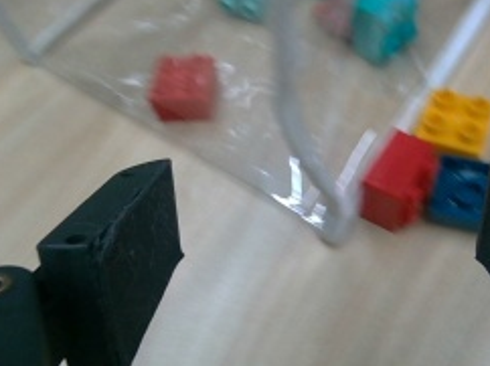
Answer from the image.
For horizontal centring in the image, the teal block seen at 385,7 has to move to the left.
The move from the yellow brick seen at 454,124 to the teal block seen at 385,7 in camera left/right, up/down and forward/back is 0.028 meters left, 0.065 meters up and 0.022 meters forward.
